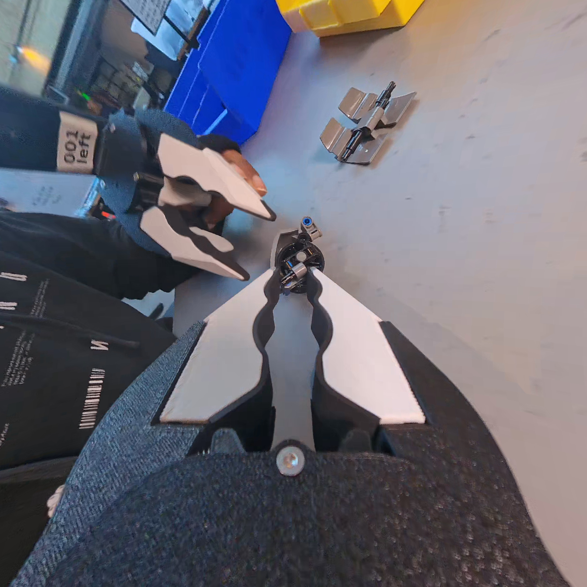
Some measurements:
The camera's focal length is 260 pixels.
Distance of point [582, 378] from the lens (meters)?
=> 0.09 m
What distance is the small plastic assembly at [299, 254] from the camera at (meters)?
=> 0.15 m
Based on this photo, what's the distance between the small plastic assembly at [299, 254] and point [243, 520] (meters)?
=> 0.13 m
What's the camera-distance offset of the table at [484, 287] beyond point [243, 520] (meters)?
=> 0.07 m
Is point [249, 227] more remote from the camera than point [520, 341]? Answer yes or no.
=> yes
